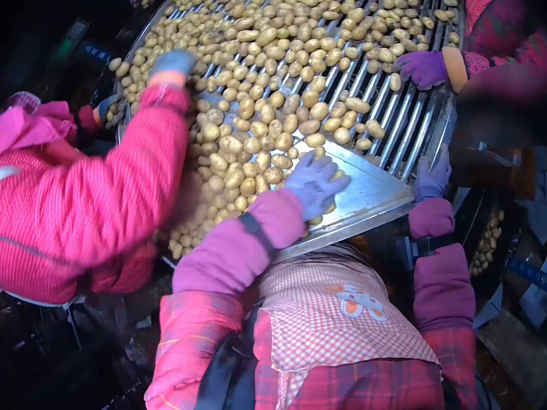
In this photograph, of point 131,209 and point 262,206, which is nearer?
point 131,209

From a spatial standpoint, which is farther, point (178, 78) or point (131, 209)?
point (178, 78)

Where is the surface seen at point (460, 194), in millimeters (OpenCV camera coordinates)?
(843, -62, 667)

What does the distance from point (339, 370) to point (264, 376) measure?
0.065 m

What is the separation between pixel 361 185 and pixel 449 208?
0.656 feet

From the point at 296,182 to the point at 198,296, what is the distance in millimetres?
246

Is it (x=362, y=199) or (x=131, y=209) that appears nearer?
(x=131, y=209)

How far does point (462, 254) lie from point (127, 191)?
1.697 ft

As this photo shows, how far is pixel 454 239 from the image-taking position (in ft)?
1.907

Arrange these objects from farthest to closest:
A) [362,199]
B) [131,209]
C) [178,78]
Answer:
[362,199]
[178,78]
[131,209]

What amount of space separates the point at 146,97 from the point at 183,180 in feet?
0.816

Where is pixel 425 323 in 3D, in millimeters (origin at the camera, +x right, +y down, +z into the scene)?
(236, 184, 225)

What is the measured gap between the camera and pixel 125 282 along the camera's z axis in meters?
0.478

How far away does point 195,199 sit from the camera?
0.491 m

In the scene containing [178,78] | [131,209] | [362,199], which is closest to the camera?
[131,209]

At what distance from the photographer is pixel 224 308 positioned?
23.2cm

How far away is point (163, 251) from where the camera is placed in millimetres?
661

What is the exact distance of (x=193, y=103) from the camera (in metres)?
0.463

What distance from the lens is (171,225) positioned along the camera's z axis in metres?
0.527

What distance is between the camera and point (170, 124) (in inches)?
11.20

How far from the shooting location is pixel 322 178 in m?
0.373

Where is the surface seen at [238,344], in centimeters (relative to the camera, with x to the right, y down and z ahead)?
(-4.2, 15.8, 19.9)

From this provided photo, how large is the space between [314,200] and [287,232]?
0.261 feet
